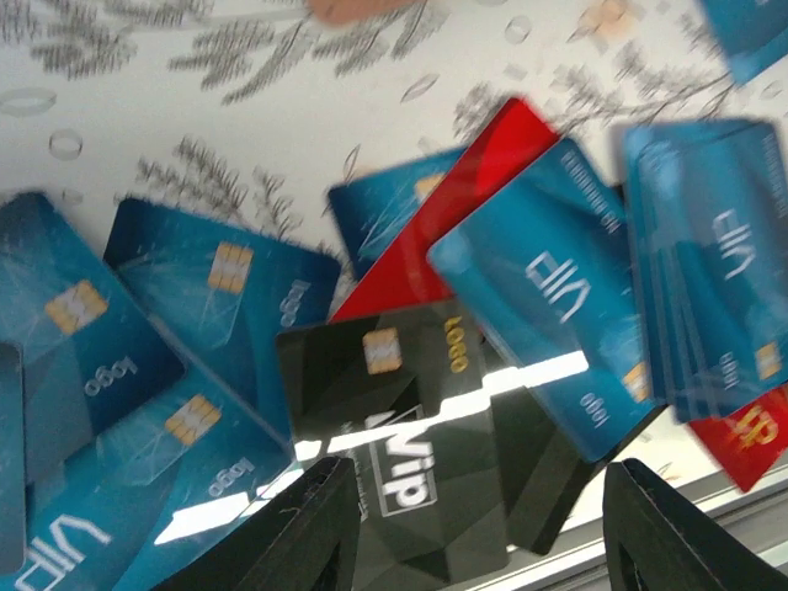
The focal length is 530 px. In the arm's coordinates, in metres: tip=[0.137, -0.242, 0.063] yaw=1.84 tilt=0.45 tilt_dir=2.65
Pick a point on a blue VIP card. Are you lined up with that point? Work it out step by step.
Blue VIP card: at (38, 296)
Where the gripper would land: (421, 396)
Gap right in the image ≈ -0.088 m
Gap up in the image ≈ 0.032 m
Image right, in the arm's axes = (cos(yaw), sin(yaw)) = (cos(1.84), sin(1.84)) = (-0.266, 0.964)
Image up, in the arm's axes = (-sin(yaw), cos(yaw)) = (-0.964, -0.266)
Move = gap right × image right + gap up × image up = -0.088 × (-0.266, 0.964) + 0.032 × (-0.964, -0.266) = (-0.007, -0.093) m
Target = tip + move = (0.137, -0.242) + (-0.007, -0.093) = (0.130, -0.335) m
Length of the move = √((-0.007)² + (-0.093)²) = 0.093 m
Lined up (within 0.02 m)? 0.093 ≥ 0.02, so no
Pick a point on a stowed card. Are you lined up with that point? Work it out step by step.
Stowed card: at (531, 261)
Where the gripper would land: (421, 396)
Gap right in the image ≈ 0.033 m
Gap up in the image ≈ 0.037 m
Image right, in the arm's axes = (cos(yaw), sin(yaw)) = (cos(1.84), sin(1.84)) = (-0.266, 0.964)
Image up, in the arm's axes = (-sin(yaw), cos(yaw)) = (-0.964, -0.266)
Move = gap right × image right + gap up × image up = 0.033 × (-0.266, 0.964) + 0.037 × (-0.964, -0.266) = (-0.044, 0.022) m
Target = tip + move = (0.137, -0.242) + (-0.044, 0.022) = (0.093, -0.220) m
Length of the move = √((-0.044)² + 0.022²) = 0.049 m
Lined up (within 0.02 m)? 0.049 ≥ 0.02, so no
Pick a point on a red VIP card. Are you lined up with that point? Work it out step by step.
Red VIP card: at (749, 437)
Where the gripper would land: (421, 396)
Gap right in the image ≈ 0.117 m
Gap up in the image ≈ -0.028 m
Image right, in the arm's axes = (cos(yaw), sin(yaw)) = (cos(1.84), sin(1.84)) = (-0.266, 0.964)
Image up, in the arm's axes = (-sin(yaw), cos(yaw)) = (-0.964, -0.266)
Move = gap right × image right + gap up × image up = 0.117 × (-0.266, 0.964) + (-0.028) × (-0.964, -0.266) = (-0.004, 0.120) m
Target = tip + move = (0.137, -0.242) + (-0.004, 0.120) = (0.133, -0.122) m
Length of the move = √((-0.004)² + 0.120²) = 0.120 m
Lined up (within 0.02 m)? 0.120 ≥ 0.02, so no
